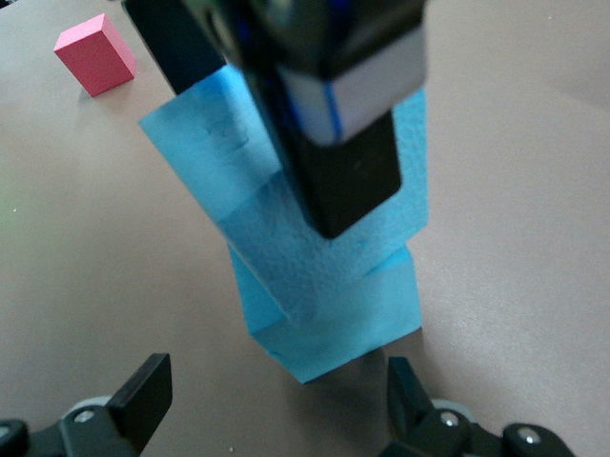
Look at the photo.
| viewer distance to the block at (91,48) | 16.4 inches. |
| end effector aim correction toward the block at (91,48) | 9.1 inches to the left; 9.3 inches up. |
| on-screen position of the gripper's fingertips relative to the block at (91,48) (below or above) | Below. |
